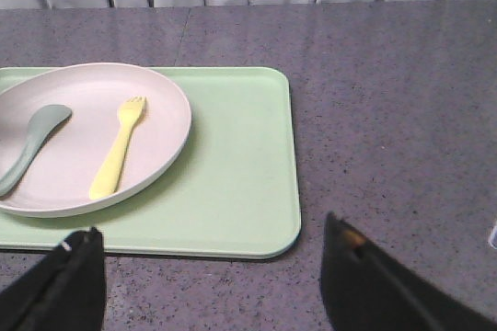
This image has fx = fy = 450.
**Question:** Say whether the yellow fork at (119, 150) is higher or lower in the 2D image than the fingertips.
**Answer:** The yellow fork at (119, 150) is higher in the 2D image.

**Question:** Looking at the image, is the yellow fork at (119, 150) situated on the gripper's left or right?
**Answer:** Confirmed: left.

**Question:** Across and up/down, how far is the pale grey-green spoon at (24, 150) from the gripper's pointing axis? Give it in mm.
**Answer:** Shift 178 millimeters left and 99 millimeters down.

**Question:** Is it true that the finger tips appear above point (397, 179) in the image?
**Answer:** Nope.

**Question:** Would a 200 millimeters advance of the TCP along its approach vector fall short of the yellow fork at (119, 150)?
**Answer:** yep

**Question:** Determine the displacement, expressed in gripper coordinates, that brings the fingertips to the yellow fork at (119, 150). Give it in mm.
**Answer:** The gripper should go 86 millimeters left, 99 millimeters down and 314 millimeters forward.

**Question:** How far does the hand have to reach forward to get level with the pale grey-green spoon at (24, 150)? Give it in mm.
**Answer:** 313 millimeters along the approach axis.

